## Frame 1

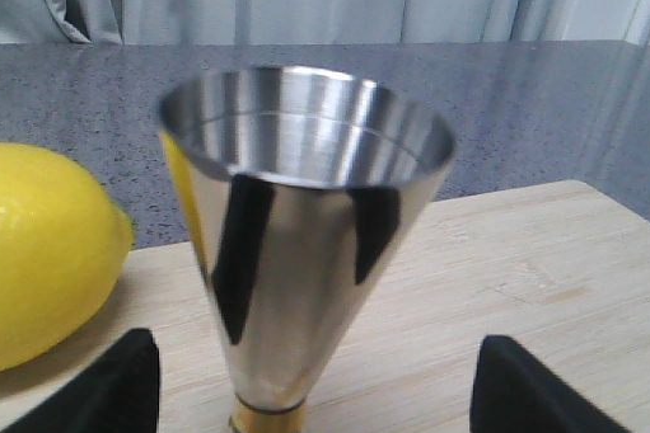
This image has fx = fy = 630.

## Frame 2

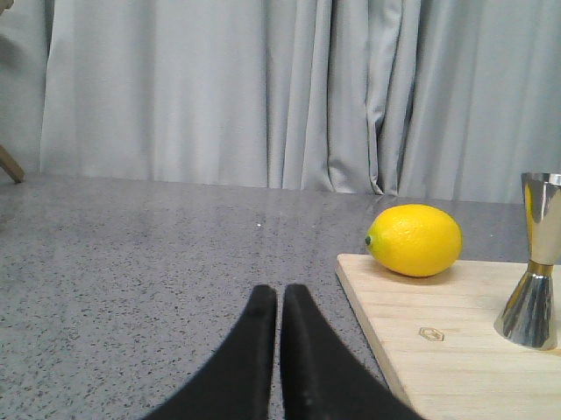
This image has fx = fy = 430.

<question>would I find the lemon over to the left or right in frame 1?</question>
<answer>left</answer>
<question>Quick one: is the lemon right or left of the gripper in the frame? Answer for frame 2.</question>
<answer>right</answer>
